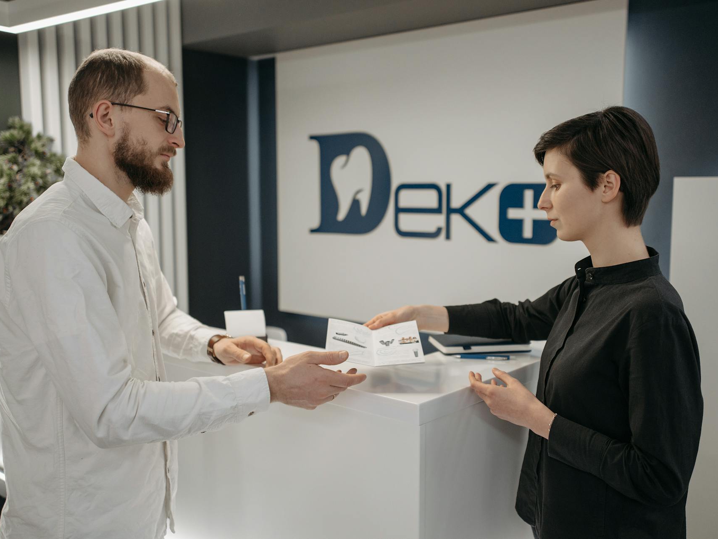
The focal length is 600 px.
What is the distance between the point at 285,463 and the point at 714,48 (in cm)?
301

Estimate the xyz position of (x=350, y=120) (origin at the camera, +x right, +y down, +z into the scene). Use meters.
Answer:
(-0.07, -1.19, 4.80)

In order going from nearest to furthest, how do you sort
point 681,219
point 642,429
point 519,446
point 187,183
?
point 642,429 → point 519,446 → point 681,219 → point 187,183

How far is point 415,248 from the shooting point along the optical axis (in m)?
4.50

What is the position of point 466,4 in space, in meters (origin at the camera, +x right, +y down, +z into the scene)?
(0.65, -1.61, 3.65)

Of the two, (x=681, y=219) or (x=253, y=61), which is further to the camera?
(x=253, y=61)

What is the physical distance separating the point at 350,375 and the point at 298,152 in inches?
152

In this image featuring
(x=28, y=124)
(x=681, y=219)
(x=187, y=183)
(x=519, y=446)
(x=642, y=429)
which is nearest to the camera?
(x=642, y=429)

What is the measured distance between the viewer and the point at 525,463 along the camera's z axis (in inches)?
65.5

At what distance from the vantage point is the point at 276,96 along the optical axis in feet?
17.3

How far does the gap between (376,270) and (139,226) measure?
2.91m

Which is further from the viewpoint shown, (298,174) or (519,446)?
(298,174)

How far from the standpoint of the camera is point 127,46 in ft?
14.3

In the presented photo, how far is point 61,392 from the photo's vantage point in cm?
139

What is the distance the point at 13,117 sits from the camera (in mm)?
4038

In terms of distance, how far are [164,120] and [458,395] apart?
1062 mm

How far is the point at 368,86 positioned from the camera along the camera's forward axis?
465 cm

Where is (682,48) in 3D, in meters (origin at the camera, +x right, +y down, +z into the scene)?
(1.75, -1.20, 3.22)

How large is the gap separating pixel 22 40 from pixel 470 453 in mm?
4000

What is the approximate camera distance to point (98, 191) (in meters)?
1.52

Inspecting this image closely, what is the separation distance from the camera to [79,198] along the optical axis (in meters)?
1.50

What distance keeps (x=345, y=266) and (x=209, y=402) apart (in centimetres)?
357
